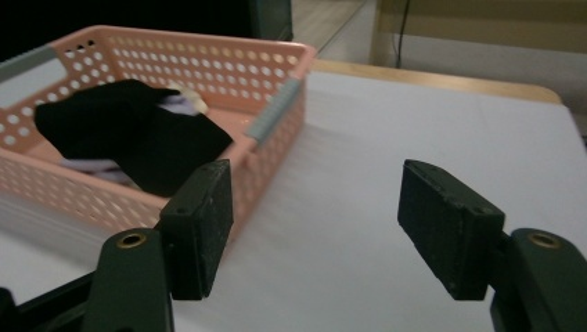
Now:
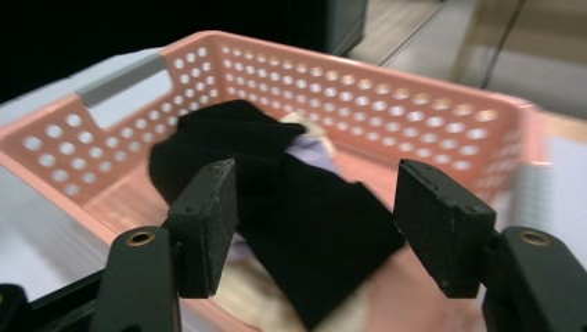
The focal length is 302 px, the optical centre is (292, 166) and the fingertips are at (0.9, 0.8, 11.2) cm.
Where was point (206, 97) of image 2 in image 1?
[103, 82]
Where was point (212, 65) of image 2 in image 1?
[104, 54]
